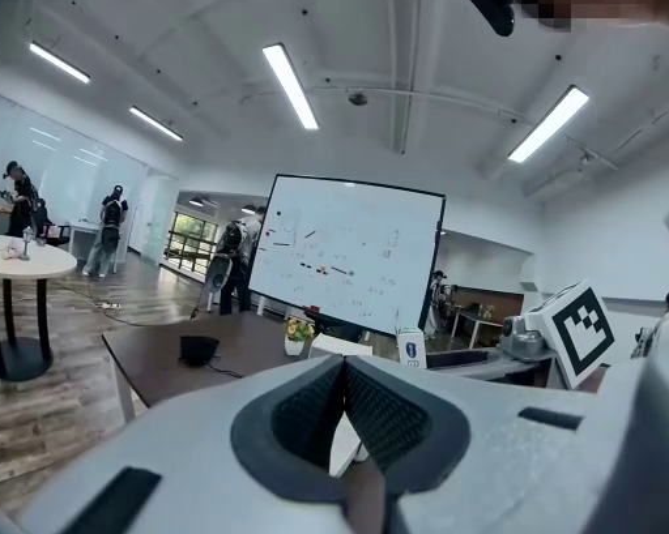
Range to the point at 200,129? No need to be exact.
3.5 meters
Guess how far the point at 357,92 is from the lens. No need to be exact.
1.6 meters
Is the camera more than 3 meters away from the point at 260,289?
No
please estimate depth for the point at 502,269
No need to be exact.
3.2 meters
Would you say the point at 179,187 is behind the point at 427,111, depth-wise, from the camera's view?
Yes
